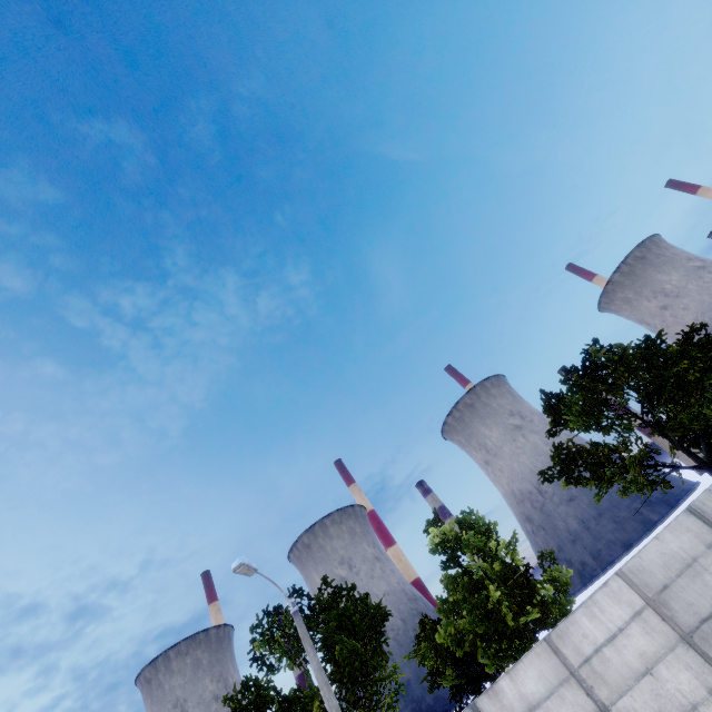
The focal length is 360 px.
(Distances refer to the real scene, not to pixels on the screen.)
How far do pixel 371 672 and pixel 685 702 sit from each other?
10840 millimetres

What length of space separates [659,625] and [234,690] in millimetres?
13634

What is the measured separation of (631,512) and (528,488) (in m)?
18.5

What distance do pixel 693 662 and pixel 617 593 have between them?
74.6 inches

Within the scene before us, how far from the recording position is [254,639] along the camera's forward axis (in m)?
16.8

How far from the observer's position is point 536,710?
389 inches

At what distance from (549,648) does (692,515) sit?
5.82m

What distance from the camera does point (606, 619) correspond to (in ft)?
33.7

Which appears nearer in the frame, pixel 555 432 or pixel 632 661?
pixel 632 661

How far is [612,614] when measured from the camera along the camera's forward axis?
10258mm

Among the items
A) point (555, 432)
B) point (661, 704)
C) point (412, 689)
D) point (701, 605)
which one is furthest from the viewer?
point (412, 689)

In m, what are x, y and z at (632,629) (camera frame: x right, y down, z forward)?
(7.74, 7.64, 9.96)

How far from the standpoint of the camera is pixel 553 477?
52.8 feet

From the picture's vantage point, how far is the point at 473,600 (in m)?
13.4

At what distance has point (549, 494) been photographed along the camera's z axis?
246ft

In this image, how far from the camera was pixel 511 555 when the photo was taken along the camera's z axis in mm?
12641

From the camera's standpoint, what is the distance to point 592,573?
6394 cm

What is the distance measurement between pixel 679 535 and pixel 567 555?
73814mm

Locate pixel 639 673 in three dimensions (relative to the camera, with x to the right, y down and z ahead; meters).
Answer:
(7.56, 8.48, 9.50)

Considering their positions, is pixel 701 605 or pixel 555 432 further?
pixel 555 432

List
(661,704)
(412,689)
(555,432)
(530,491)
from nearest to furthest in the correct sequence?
1. (661,704)
2. (555,432)
3. (412,689)
4. (530,491)

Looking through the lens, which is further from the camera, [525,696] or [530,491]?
[530,491]

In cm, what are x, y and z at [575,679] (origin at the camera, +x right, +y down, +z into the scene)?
(610, 898, 989)
